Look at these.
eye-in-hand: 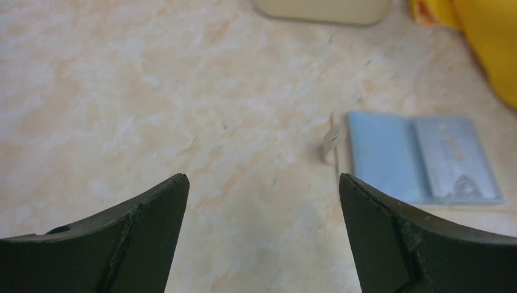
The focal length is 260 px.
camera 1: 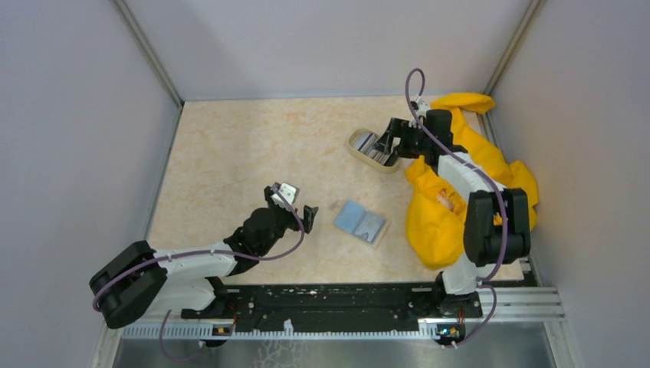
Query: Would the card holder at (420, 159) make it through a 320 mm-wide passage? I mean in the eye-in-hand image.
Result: Yes.
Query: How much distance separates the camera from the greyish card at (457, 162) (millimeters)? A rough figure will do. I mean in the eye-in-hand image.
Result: I'd say 253 mm.
